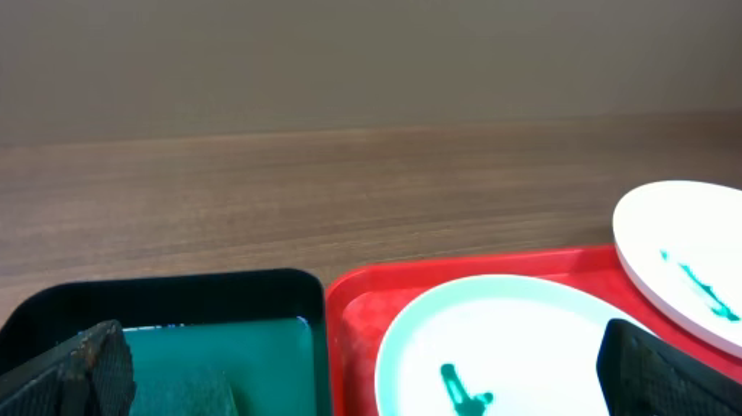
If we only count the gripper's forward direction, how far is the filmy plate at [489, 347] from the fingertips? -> 0.156 m
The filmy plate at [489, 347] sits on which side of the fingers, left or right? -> right
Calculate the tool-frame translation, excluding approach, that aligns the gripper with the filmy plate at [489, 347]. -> 0.080 m right, 0.160 m down
